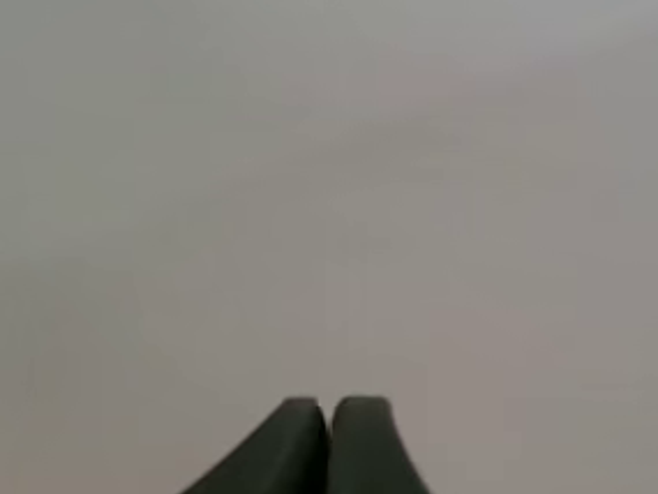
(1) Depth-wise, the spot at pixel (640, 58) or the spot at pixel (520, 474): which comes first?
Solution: the spot at pixel (640, 58)
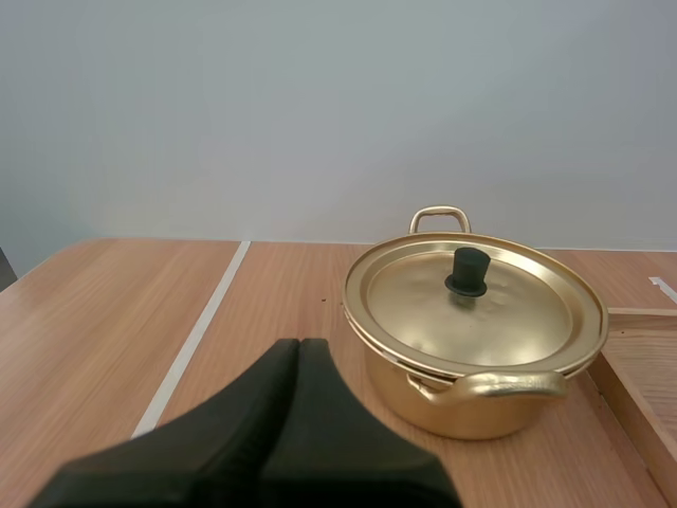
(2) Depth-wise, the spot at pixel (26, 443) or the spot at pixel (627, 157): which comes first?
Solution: the spot at pixel (26, 443)
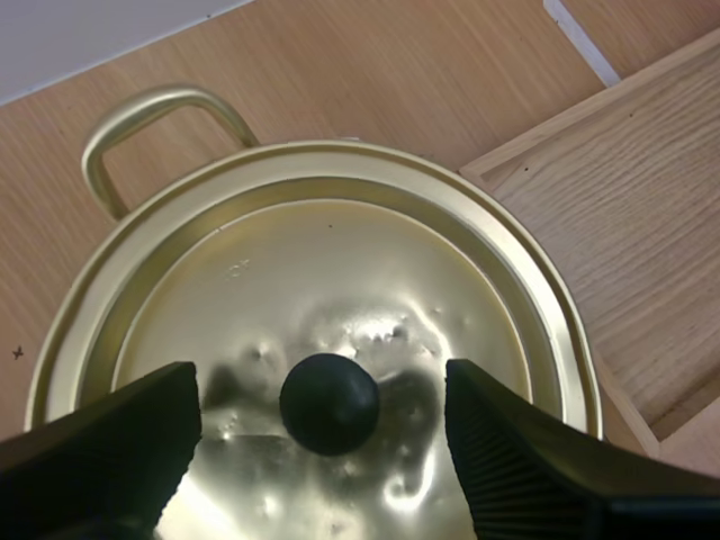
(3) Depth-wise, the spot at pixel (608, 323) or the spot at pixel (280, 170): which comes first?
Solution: the spot at pixel (280, 170)
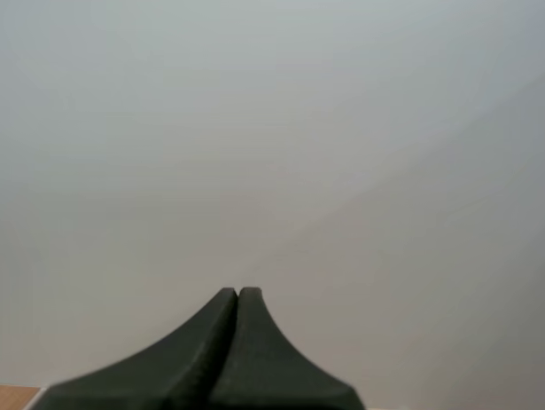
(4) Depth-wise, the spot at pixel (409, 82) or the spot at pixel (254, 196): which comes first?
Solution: the spot at pixel (409, 82)
